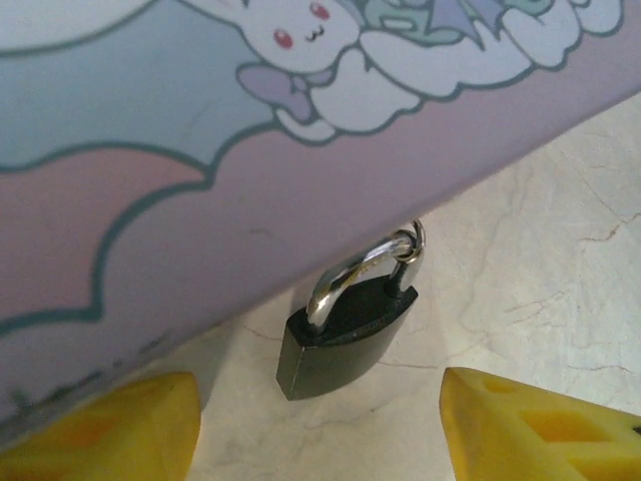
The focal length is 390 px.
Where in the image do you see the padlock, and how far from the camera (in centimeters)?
(346, 341), 8.6 centimeters

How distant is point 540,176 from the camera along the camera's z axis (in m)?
0.162

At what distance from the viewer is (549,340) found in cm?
14.0

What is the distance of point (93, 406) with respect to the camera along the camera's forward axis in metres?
0.071

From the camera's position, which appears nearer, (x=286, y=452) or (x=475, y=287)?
(x=286, y=452)

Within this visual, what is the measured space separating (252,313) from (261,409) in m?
0.024

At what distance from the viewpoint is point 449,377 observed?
0.088 meters

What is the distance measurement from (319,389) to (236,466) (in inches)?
1.06

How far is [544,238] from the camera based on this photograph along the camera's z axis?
15.3cm

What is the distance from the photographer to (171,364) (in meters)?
0.095

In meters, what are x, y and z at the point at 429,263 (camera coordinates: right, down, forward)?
(0.038, 0.007, 0.130)

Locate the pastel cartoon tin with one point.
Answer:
(200, 180)

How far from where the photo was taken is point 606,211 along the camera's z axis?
6.75 inches

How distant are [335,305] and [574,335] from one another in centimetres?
11.0

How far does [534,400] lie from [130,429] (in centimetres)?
7.2

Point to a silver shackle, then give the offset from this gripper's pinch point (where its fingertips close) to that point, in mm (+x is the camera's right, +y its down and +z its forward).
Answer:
[351, 276], offset (6, -28, -13)

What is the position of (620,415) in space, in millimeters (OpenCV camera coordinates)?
(53, 30, 68)

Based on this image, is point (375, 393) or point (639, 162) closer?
point (375, 393)

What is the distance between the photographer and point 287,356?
90 millimetres

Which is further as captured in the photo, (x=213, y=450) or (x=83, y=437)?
(x=213, y=450)
